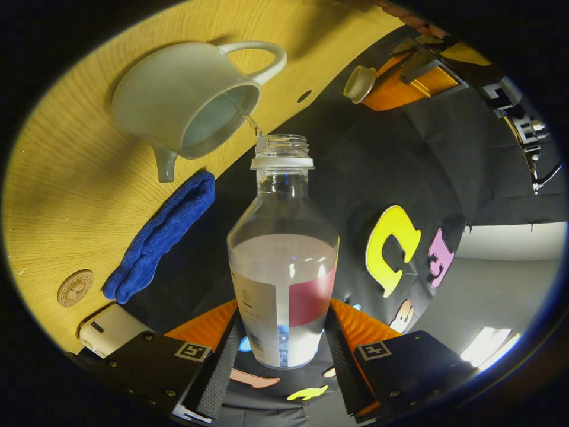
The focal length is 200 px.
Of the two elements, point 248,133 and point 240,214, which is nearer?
point 248,133

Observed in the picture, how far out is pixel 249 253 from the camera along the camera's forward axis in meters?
0.079

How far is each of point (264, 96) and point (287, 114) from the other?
219mm

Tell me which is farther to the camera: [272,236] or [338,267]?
[338,267]

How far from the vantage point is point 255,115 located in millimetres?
315

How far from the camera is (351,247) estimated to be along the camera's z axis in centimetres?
54.8

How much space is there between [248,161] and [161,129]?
17.27 inches

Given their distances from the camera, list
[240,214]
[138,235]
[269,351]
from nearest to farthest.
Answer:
[269,351], [138,235], [240,214]

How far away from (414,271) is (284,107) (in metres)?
0.893

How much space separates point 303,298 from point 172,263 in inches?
17.72

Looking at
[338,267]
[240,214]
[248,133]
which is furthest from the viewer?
[338,267]

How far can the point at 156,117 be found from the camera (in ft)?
0.224

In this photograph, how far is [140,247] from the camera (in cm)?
26.3

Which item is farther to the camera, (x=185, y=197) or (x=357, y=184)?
(x=357, y=184)

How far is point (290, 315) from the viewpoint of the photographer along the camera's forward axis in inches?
3.18

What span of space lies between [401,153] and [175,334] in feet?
2.338

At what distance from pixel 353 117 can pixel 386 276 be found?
62.2 cm

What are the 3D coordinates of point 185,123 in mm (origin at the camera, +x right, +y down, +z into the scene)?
(-46, -49, 71)

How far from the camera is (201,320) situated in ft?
0.297

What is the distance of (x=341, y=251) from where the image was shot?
538 mm

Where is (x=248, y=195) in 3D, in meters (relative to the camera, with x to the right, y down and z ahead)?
(-0.094, -0.053, 0.480)

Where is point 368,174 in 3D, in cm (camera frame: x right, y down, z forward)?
(27.2, -14.5, 55.2)

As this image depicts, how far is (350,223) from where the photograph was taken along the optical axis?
0.564 m
